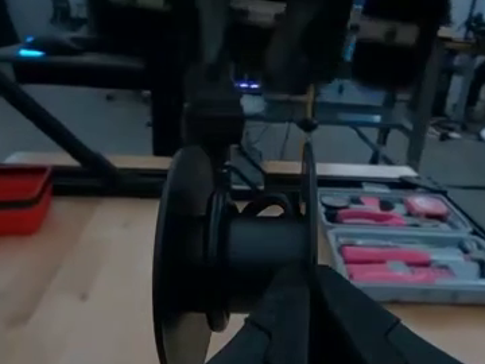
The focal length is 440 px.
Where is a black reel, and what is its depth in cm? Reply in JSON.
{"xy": [224, 250], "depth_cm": 12.6}
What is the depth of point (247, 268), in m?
0.123
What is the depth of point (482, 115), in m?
3.938
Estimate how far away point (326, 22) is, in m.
0.217
